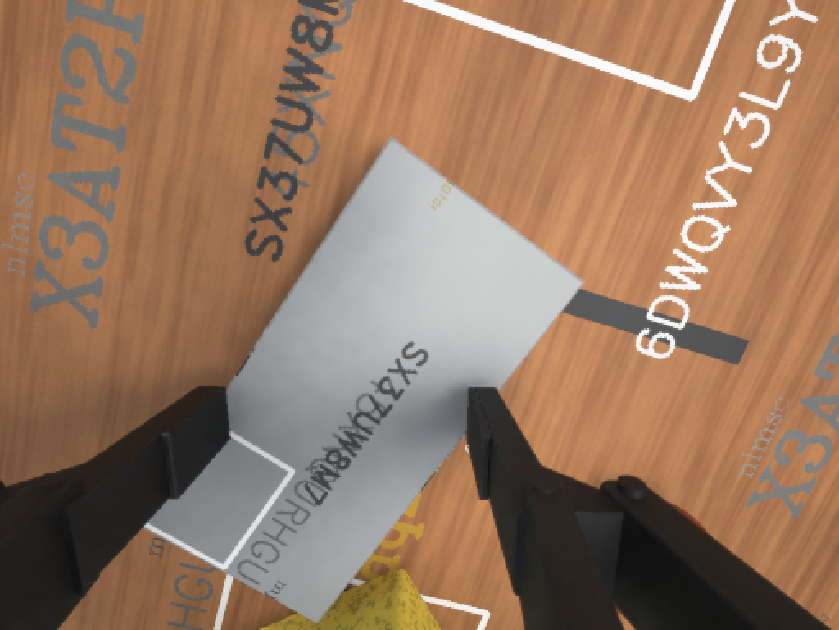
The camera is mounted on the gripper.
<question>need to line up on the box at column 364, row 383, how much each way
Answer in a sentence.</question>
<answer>Adjust 0.5 cm right and 0.8 cm up.</answer>
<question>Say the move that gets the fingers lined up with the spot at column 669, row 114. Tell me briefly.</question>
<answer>9.9 cm right and 8.8 cm up, then it's aligned.</answer>
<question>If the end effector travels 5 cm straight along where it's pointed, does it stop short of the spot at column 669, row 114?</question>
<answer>nope</answer>
